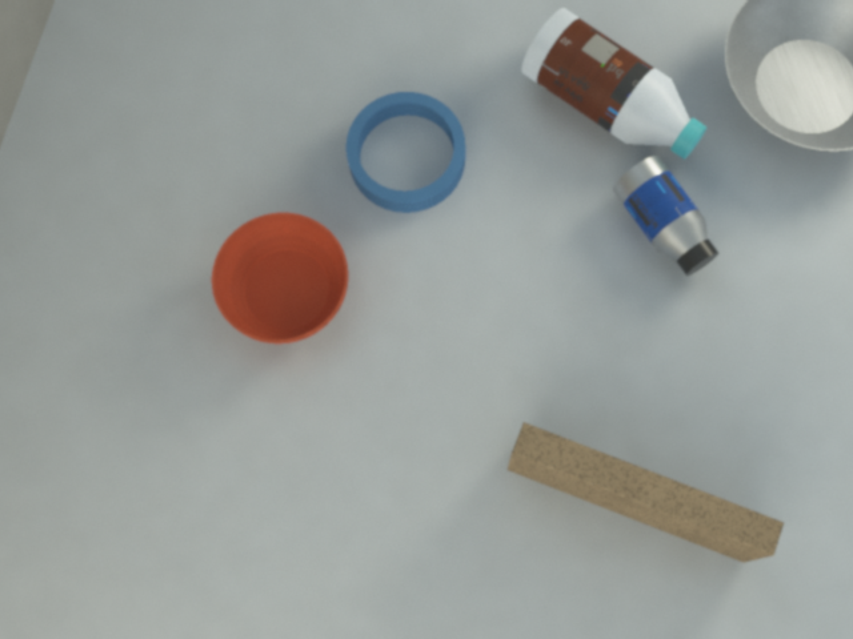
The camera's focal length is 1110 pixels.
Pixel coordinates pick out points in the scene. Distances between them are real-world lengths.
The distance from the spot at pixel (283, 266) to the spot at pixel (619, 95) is 290 millimeters.
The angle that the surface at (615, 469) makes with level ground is 0 deg.
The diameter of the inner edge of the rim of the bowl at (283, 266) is 98 millimeters.
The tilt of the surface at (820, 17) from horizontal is 46 deg.
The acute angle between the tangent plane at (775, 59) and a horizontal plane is 1 deg.
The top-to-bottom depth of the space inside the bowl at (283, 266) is 34 millimeters.
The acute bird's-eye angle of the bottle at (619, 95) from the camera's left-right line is 38 deg.
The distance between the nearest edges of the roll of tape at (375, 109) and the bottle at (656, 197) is 118 millimeters.
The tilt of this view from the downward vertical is 16 deg.
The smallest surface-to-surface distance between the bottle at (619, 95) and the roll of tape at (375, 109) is 65 millimeters.
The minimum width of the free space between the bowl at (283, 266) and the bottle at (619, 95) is 204 millimeters.
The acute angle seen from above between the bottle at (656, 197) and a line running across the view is 58 deg.
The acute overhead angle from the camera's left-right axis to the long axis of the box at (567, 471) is 22 deg.
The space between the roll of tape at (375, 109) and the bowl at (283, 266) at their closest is 49 millimeters.
